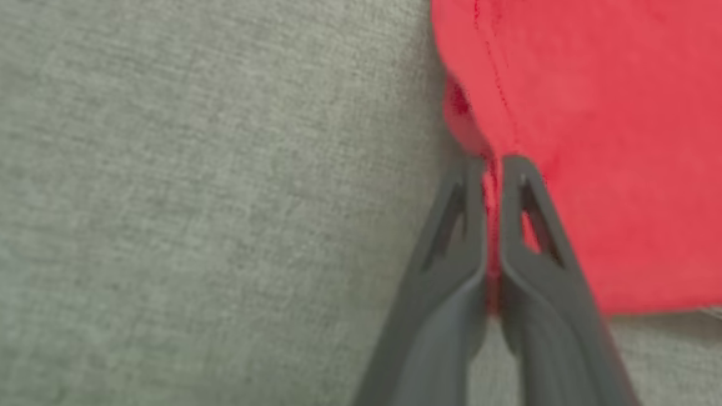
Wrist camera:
which farther the red cloth at <711, 76> or the spot at <150, 305>: The red cloth at <711, 76>
estimated depth of the spot at <360, 301>: 12.6 centimeters
range to the spot at <475, 70>: 13.6 centimeters
range to the spot at <700, 168>: 15.2 centimeters
the spot at <411, 24> distance from lens: 15.5 centimeters
camera range to the spot at <552, 48>: 16.0 centimeters
